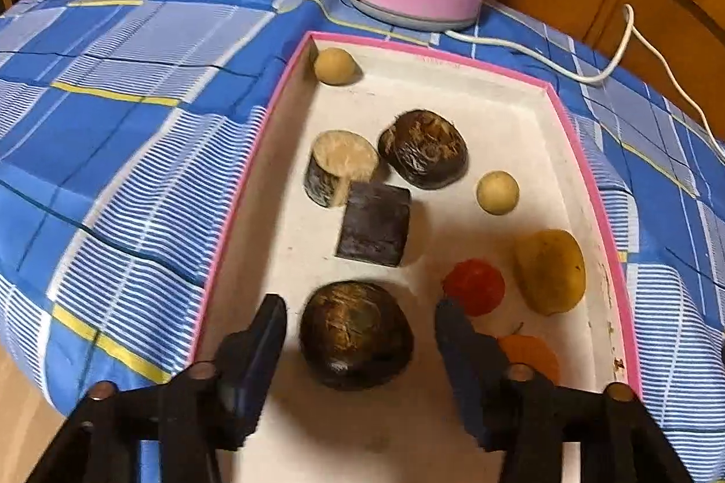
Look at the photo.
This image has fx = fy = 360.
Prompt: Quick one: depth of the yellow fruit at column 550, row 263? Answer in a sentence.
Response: In camera coordinates, the yellow fruit at column 550, row 263 has a depth of 0.155 meters.

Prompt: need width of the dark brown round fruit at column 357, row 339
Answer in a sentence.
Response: To fit around the dark brown round fruit at column 357, row 339, the fingers should spread 0.042 meters.

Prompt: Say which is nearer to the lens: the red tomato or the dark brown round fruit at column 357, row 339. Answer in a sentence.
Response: Looking at the red tomato and the dark brown round fruit at column 357, row 339, the camera sits closer to the dark brown round fruit.

